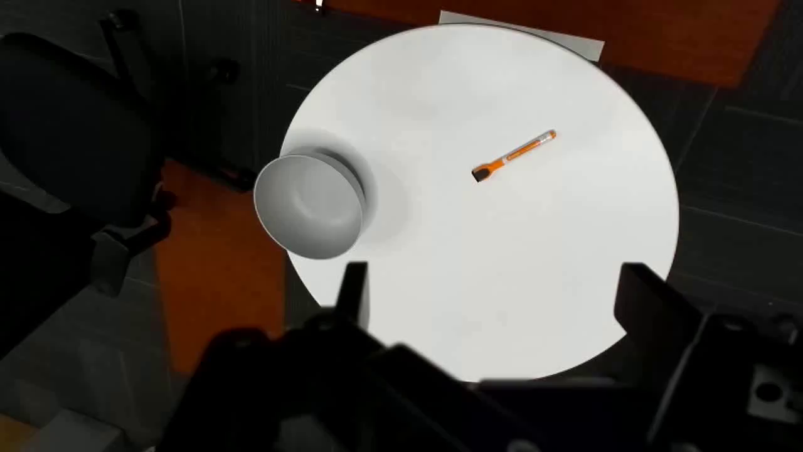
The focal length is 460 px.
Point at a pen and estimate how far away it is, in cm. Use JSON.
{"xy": [515, 156], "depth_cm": 62.1}
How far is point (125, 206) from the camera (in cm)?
105.5
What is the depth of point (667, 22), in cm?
106.1
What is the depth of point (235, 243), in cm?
153.0
